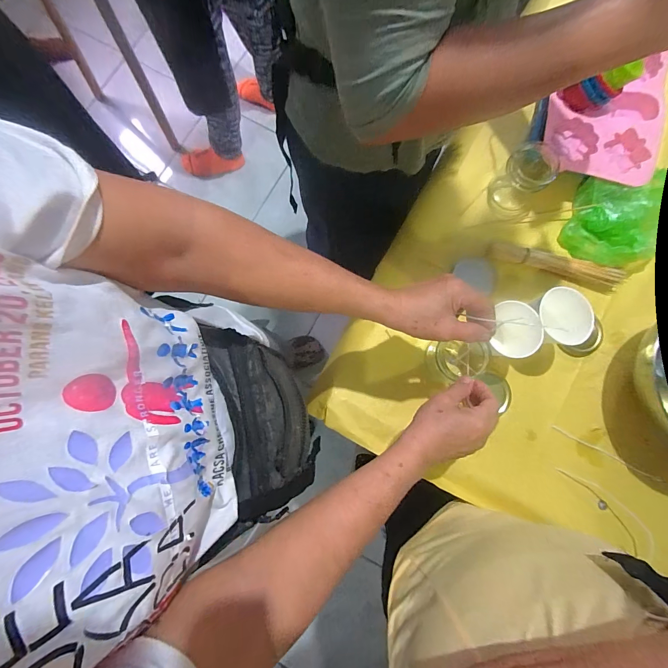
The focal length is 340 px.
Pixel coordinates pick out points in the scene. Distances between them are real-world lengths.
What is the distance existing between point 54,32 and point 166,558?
1680 millimetres

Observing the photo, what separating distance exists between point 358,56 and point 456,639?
18.66 inches

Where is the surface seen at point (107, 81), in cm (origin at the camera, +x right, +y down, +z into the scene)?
(-77.9, -86.9, 116.7)

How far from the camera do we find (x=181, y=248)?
26.7 centimetres

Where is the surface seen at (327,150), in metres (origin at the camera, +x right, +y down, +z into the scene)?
(-0.009, -0.258, 0.477)

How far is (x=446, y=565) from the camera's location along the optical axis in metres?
0.358

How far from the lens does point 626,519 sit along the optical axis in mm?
458

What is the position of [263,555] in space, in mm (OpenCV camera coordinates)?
(-60, 186, 286)

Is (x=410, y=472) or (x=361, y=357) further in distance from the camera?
(x=361, y=357)

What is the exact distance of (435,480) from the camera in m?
0.476

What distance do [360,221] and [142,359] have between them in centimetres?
50.0

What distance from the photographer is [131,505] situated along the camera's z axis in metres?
0.206

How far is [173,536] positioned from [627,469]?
1.916ft

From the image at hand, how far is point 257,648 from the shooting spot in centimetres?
24.2

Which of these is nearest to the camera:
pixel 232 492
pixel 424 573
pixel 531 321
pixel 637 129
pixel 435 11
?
pixel 435 11

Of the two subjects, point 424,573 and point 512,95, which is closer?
point 512,95

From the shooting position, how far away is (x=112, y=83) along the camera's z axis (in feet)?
3.836

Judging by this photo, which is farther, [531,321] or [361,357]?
[361,357]

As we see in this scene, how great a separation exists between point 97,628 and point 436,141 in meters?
0.609

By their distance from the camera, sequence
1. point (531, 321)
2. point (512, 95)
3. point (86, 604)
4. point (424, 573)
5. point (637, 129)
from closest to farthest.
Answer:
point (86, 604) → point (512, 95) → point (424, 573) → point (531, 321) → point (637, 129)

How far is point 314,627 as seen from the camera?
3.326 feet

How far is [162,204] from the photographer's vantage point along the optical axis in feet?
0.835

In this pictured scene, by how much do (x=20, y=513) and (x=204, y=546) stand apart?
16.5 cm
